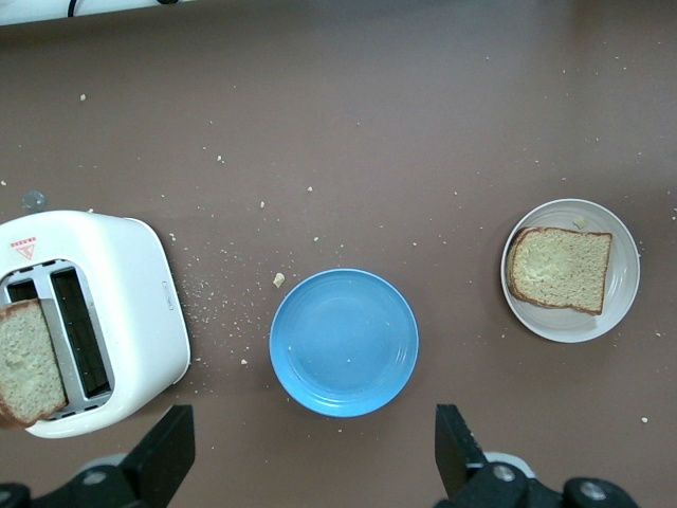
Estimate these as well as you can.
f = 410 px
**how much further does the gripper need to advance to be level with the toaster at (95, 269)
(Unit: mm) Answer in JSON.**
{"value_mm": 234}

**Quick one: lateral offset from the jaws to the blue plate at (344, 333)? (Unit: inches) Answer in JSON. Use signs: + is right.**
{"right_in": 0.5}

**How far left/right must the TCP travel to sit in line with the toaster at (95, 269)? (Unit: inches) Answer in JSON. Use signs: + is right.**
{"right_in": -9.0}

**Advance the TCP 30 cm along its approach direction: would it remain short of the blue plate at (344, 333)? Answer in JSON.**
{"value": true}

